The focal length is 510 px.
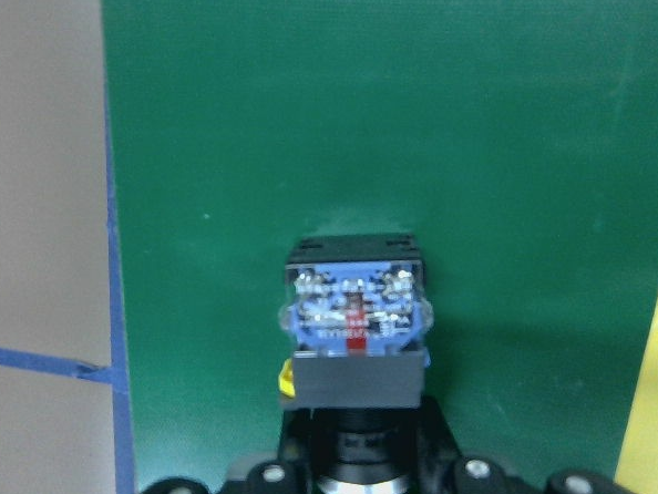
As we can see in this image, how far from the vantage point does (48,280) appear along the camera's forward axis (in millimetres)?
237

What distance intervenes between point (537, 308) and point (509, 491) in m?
0.059

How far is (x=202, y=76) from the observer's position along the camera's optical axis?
0.456 ft

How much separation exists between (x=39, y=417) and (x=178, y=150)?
0.199m

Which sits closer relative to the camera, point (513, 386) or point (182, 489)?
point (182, 489)

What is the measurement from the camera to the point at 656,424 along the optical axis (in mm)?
224

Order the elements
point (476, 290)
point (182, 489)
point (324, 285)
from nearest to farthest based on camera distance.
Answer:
point (182, 489), point (324, 285), point (476, 290)

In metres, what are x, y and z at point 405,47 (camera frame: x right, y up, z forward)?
(0.020, 0.052, 0.132)

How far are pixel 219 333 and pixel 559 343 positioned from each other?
104 mm

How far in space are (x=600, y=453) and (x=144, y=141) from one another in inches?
6.64

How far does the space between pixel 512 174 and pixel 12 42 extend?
19.7 centimetres

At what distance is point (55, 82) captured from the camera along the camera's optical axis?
205mm

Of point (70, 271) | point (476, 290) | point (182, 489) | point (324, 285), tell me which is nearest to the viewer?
point (182, 489)

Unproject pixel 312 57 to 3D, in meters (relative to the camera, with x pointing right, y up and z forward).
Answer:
(-0.004, 0.050, 0.135)

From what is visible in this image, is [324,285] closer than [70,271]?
Yes

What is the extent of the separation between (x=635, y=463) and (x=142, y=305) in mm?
224

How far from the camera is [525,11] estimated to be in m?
0.126

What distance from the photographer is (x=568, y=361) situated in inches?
6.05

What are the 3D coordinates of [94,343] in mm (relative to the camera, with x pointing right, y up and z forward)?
(-112, -47, 246)

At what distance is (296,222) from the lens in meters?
0.150

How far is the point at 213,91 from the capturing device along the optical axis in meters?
0.140

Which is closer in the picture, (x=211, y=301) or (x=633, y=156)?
(x=633, y=156)

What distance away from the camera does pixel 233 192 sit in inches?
5.85
